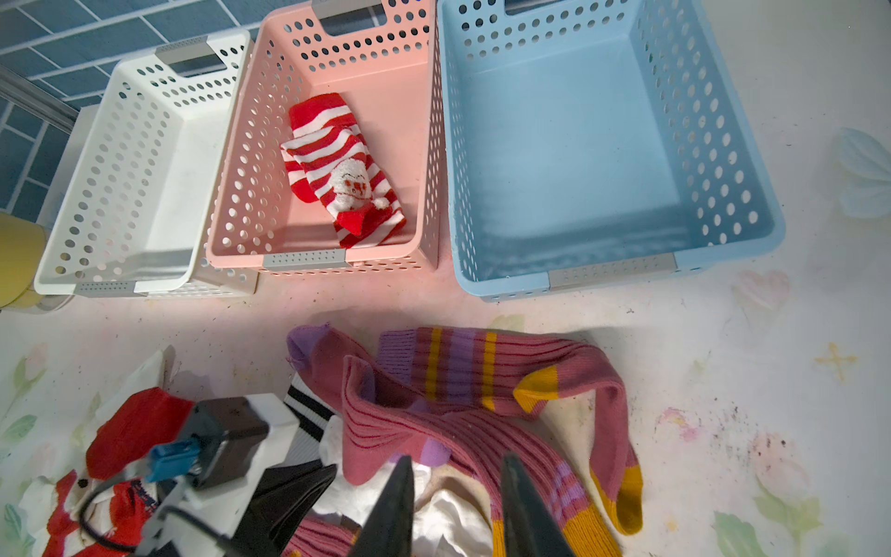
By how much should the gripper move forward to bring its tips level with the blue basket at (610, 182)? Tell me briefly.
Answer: Approximately 264 mm.
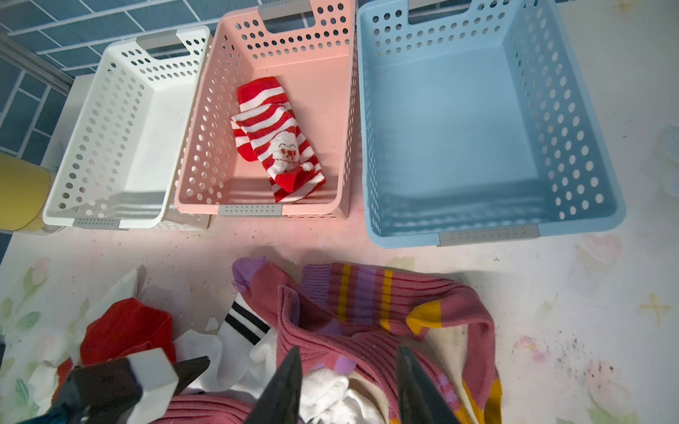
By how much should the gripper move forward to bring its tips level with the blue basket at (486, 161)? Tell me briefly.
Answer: Approximately 247 mm.
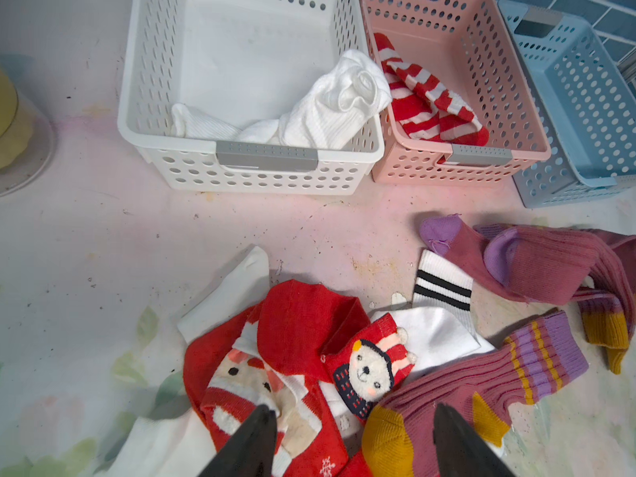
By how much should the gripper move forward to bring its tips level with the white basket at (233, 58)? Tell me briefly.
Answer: Approximately 342 mm.
